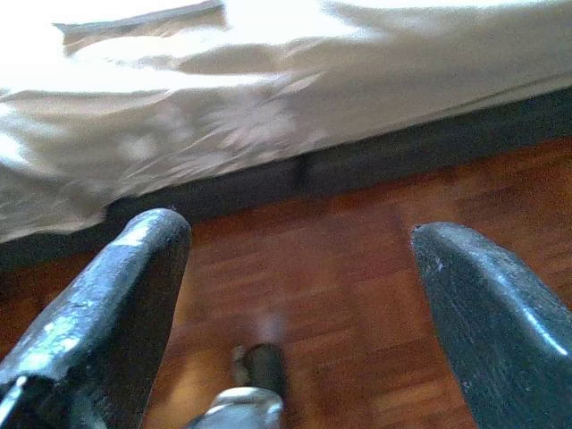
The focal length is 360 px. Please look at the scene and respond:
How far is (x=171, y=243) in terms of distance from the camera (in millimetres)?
84

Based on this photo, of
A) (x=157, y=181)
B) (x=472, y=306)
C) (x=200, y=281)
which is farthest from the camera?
(x=200, y=281)

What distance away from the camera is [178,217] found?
0.095 metres

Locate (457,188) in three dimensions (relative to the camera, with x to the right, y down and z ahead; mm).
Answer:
(393, -54, 833)

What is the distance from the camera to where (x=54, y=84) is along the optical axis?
1.026ft

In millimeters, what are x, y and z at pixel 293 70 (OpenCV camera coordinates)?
(5, -136, 345)

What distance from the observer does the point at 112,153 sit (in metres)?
0.369

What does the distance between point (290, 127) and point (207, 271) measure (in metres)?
0.401

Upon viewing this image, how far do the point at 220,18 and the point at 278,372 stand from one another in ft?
1.895

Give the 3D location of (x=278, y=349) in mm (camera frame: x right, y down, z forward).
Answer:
(-18, 265, 686)

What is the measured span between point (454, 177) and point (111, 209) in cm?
72.2

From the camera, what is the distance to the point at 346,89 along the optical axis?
0.384 meters

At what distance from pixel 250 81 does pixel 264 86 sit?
0.050 feet

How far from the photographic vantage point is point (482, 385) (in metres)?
0.070

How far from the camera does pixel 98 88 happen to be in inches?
12.48

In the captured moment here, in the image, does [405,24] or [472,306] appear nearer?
[472,306]

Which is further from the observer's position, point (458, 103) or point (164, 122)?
point (458, 103)

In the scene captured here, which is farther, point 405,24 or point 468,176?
point 468,176

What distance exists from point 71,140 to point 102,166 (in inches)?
1.85

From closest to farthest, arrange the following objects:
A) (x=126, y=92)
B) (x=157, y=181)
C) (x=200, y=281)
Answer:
1. (x=126, y=92)
2. (x=157, y=181)
3. (x=200, y=281)

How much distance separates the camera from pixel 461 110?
19.73 inches

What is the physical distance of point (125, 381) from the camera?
63 mm

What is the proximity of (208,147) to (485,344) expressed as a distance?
380 mm
